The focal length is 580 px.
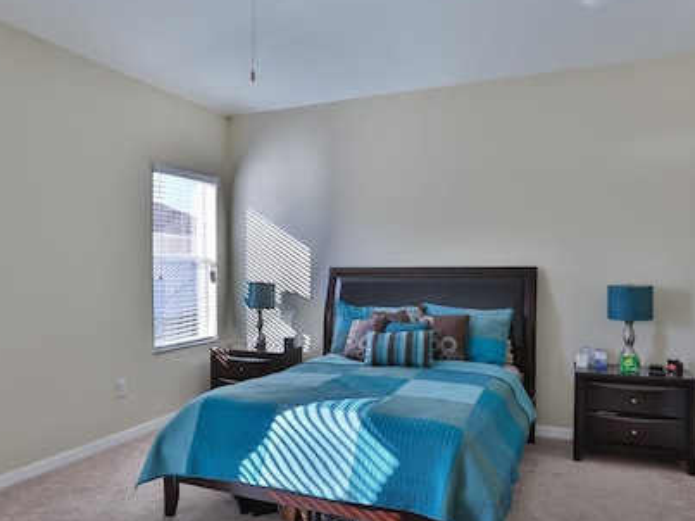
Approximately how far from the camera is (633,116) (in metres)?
4.19

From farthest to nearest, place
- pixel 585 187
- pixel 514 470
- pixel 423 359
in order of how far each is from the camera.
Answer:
pixel 585 187
pixel 423 359
pixel 514 470

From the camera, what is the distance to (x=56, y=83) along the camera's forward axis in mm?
3594

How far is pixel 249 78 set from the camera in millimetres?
4299

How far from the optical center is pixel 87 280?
3824 millimetres

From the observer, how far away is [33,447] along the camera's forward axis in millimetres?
3369

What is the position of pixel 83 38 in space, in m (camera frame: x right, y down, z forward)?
(-1.61, -1.35, 3.50)

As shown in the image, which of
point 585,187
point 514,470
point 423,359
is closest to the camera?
point 514,470

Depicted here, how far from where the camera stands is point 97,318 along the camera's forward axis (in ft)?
12.8

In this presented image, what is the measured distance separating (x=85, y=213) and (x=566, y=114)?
3432mm

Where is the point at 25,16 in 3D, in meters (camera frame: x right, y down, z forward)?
(-1.80, -1.36, 3.18)

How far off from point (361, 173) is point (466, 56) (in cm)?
129

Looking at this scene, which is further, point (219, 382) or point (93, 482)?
point (219, 382)

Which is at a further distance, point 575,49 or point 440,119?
point 440,119

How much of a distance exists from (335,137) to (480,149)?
3.95 feet

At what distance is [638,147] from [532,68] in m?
0.91

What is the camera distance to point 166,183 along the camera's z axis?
182 inches

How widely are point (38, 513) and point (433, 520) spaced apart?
79.9 inches

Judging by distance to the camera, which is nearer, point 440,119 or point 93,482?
point 93,482

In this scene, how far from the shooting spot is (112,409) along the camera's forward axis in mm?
4003

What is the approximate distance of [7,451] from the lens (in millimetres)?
3198

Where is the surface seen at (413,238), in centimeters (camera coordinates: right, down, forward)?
(51, -17, 473)

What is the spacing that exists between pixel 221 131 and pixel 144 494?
3308mm
